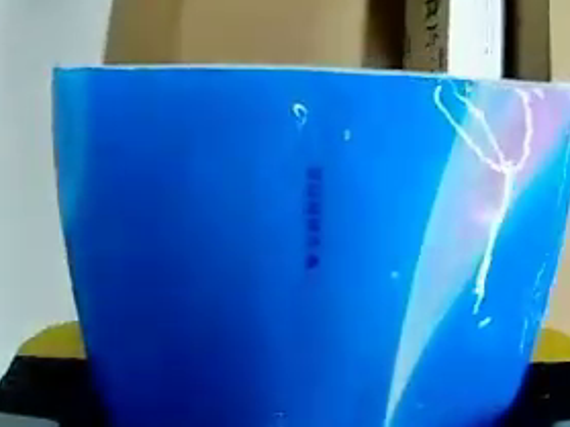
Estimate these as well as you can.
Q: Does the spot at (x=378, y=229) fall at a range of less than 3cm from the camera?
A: No
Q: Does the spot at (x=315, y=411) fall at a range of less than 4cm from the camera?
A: No
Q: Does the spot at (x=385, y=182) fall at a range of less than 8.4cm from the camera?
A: Yes
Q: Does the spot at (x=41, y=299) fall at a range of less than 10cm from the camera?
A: No
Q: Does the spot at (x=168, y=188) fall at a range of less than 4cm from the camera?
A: No
